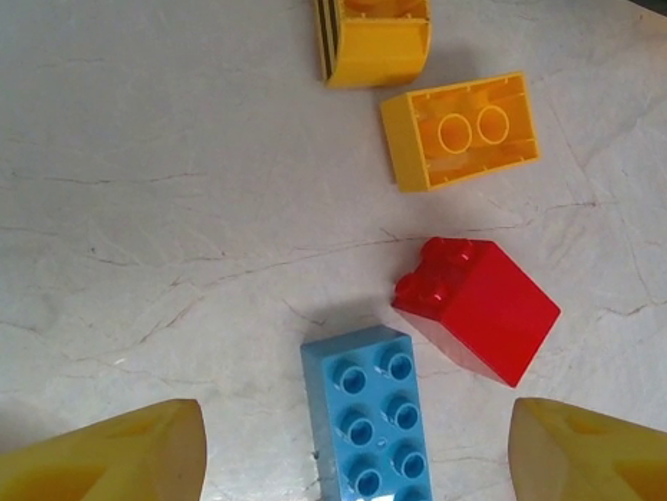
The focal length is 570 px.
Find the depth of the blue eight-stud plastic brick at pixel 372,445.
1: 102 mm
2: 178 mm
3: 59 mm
2
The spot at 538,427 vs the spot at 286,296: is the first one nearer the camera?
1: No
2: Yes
2
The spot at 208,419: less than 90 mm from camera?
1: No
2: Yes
1
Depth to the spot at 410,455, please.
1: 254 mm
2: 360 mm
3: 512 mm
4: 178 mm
4
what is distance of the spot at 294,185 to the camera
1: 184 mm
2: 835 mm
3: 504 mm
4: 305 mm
1
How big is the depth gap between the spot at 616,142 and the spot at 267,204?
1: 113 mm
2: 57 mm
2
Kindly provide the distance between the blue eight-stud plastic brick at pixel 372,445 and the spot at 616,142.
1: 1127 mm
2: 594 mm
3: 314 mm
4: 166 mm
4
